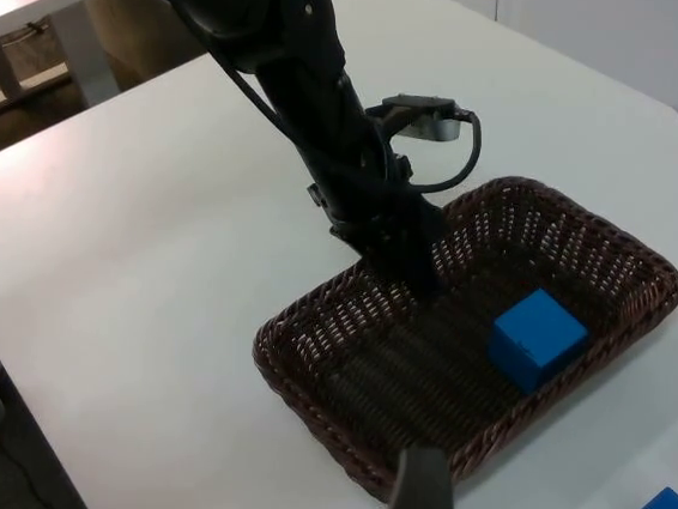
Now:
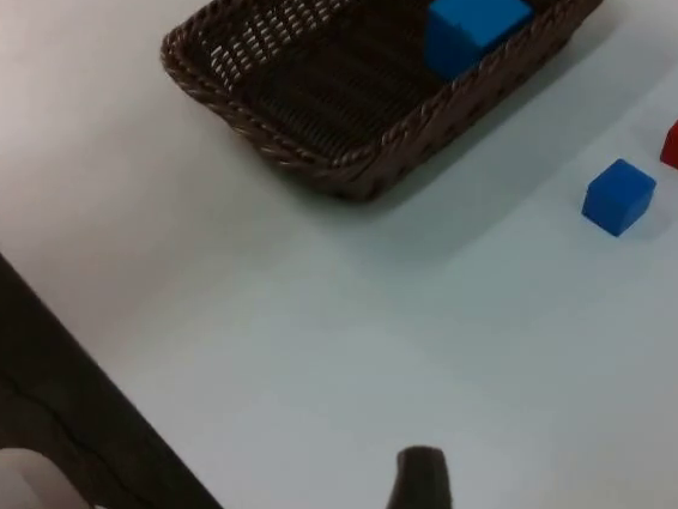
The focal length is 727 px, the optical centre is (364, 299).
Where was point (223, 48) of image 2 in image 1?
[307, 335]
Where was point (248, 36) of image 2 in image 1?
[330, 323]
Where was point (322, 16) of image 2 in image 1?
[396, 300]
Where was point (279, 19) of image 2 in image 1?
[358, 307]
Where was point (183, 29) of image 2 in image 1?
[275, 324]
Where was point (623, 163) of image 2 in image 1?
[671, 492]
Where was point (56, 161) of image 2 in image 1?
[151, 422]
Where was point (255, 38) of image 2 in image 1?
[335, 324]
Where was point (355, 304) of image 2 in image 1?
out of view
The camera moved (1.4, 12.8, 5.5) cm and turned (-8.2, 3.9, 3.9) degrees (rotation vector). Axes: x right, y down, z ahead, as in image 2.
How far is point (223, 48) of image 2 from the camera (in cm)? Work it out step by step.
Match in image 1: (307, 335)
Lens distortion: small
Corrected for the turn = (307, 335) rotated by (8.2, -3.9, -3.9) degrees = (256, 236)
Disparity in y = 236 - 48 = 188 px
Pixels from centre = 236 - 299 = -63 px
Depth = (focal length × move down - pixels from centre × move ahead) / disparity = (727 × 12.8 - (-63) × 5.5) / 188 = (9305.6 - (-346.5)) / 188 = 9652.1 / 188 = 51.3 cm
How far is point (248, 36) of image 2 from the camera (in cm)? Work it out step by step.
Match in image 1: (330, 323)
Lens distortion: small
Corrected for the turn = (330, 323) rotated by (8.2, -3.9, -3.9) degrees = (278, 222)
Disparity in y = 222 - 36 = 186 px
Pixels from centre = 222 - 299 = -77 px
Depth = (focal length × move down - pixels from centre × move ahead) / disparity = (727 × 12.8 - (-77) × 5.5) / 186 = (9305.6 - (-423.5)) / 186 = 9729.1 / 186 = 52.3 cm
